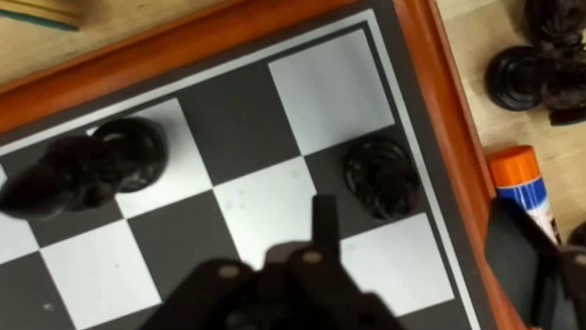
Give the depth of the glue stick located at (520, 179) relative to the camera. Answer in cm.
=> about 21.6cm
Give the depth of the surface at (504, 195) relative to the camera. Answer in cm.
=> about 22.0cm
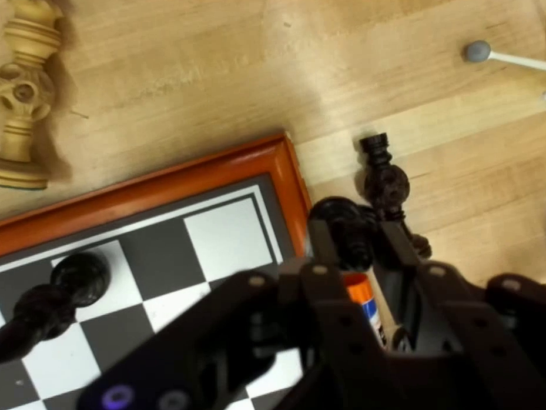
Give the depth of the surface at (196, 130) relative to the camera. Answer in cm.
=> about 25.6cm
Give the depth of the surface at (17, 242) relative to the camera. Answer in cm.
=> about 25.0cm
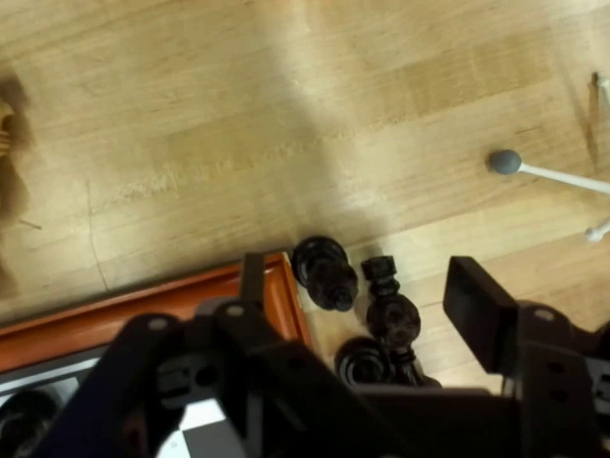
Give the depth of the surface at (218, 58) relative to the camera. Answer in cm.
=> about 21.9cm
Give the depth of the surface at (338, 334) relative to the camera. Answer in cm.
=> about 24.3cm
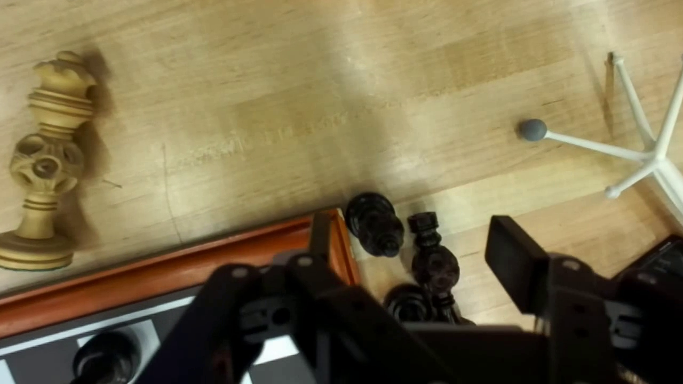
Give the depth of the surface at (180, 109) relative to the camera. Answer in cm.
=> about 21.2cm
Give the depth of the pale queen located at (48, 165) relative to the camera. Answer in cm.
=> about 19.2cm
